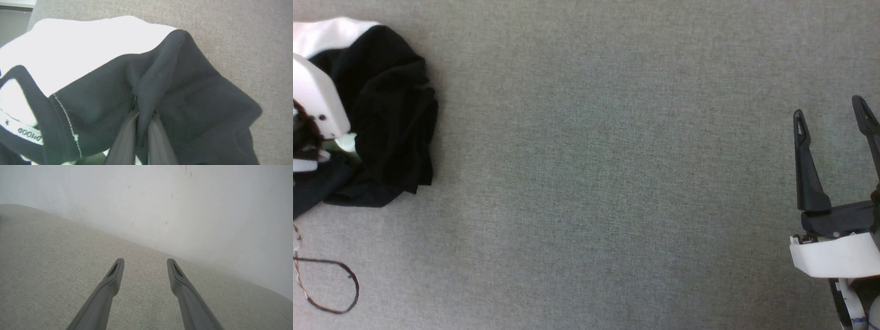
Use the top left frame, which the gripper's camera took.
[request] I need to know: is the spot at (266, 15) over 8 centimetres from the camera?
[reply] yes
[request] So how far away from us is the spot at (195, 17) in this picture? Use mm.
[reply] Around 172 millimetres.
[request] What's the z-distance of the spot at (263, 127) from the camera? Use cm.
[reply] Its depth is about 13.4 centimetres.
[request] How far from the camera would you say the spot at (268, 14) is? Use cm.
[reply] Somewhere near 17.3 centimetres.
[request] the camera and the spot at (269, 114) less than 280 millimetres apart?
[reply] yes
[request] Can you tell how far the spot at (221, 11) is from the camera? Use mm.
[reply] Approximately 175 millimetres.
